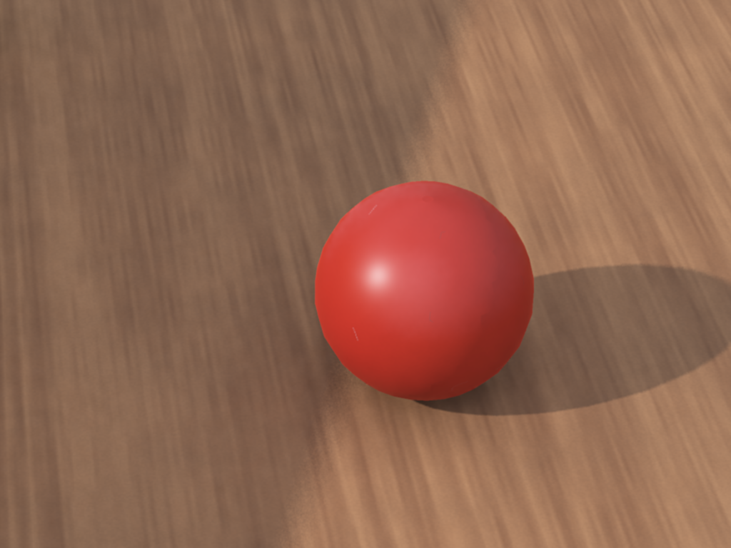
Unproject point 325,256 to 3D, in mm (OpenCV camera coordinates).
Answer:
(-10, -4, 610)

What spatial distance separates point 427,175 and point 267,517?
16.1 centimetres

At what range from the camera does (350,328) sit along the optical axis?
59.9 cm

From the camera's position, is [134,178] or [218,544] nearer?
[218,544]

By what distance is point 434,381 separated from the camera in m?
0.60

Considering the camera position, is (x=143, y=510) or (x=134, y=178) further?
(x=134, y=178)

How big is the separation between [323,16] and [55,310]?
0.596ft

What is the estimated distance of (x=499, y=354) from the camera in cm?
60.4

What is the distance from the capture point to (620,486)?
0.60 m

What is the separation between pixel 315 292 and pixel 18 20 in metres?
0.22

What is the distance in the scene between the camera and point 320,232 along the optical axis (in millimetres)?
689

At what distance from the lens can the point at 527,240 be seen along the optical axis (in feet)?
2.26

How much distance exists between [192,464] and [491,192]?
15.1 centimetres

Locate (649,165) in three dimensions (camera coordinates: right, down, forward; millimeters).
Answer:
(86, -33, 722)

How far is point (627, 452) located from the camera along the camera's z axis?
0.61 meters

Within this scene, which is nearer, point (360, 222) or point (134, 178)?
point (360, 222)

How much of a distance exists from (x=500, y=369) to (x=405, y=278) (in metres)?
0.04

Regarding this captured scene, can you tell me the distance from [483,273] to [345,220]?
0.134ft

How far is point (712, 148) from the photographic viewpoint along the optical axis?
2.395 feet

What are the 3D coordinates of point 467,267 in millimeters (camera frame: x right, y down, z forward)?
(25, -2, 592)

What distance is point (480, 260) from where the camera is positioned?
0.59 meters
